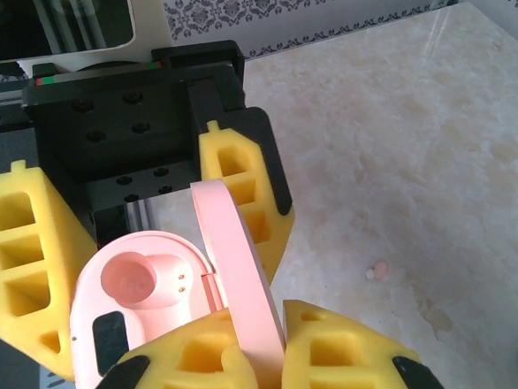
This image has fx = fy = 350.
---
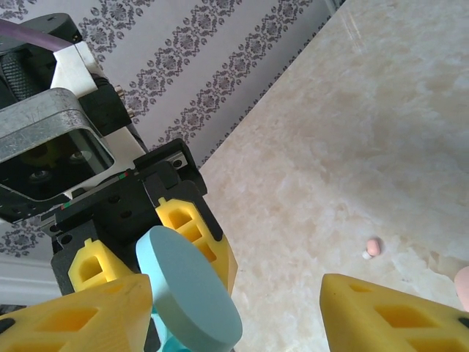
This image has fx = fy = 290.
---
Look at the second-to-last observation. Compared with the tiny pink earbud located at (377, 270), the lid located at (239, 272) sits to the left in the photo.
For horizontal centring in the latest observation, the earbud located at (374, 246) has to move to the left.
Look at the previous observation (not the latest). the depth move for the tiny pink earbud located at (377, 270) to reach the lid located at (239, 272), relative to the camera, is closer
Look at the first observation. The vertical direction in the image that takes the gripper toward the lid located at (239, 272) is up.
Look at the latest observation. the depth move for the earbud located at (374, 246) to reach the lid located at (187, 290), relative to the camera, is closer
